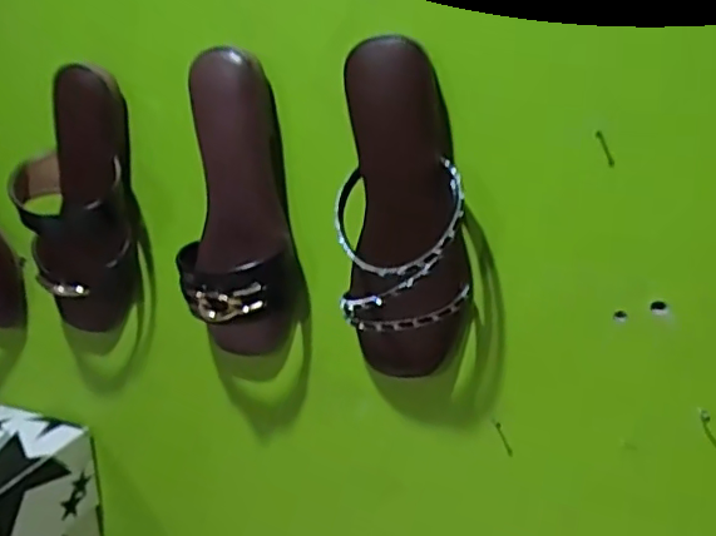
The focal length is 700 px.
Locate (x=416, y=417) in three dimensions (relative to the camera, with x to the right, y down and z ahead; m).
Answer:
(0.049, 0.124, 0.579)

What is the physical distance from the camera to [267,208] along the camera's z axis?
0.539 meters

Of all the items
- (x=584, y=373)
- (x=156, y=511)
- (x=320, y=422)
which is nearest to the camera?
(x=584, y=373)

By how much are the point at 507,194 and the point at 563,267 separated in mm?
64

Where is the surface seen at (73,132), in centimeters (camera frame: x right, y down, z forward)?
(-23.3, -11.1, 56.8)

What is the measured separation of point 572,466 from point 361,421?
17.6 cm

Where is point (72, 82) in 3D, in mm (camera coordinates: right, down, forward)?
(-226, -147, 550)

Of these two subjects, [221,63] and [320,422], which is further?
[320,422]

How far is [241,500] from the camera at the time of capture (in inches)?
28.90

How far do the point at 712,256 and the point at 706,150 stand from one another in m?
0.069

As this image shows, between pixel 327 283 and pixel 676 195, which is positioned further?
pixel 327 283

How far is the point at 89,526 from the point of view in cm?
74.0

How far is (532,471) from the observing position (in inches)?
21.68

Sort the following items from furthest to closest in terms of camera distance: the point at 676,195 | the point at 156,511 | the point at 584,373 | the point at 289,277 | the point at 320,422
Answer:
the point at 156,511
the point at 320,422
the point at 289,277
the point at 584,373
the point at 676,195

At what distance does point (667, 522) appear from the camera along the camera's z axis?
519 mm

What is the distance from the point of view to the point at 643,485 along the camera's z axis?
518mm

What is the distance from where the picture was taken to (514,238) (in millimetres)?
496

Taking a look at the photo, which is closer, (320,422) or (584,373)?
(584,373)

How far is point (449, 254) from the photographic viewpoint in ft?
1.664

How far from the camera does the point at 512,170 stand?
19.17 inches

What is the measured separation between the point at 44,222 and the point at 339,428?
310 millimetres

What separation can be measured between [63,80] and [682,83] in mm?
449

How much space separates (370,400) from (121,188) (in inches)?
10.93
